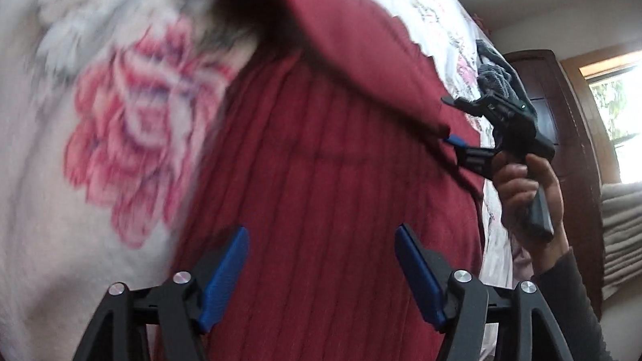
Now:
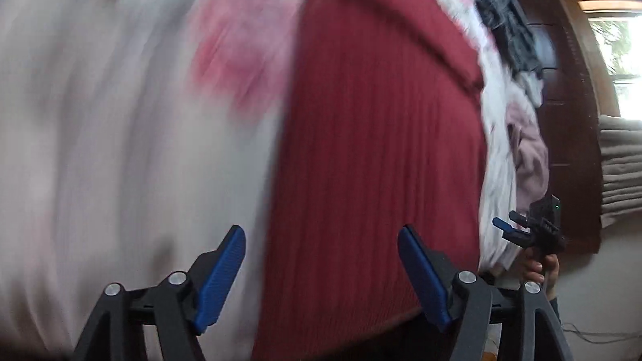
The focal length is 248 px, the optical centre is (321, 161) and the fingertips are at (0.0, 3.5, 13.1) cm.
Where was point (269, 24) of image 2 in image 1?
[194, 95]
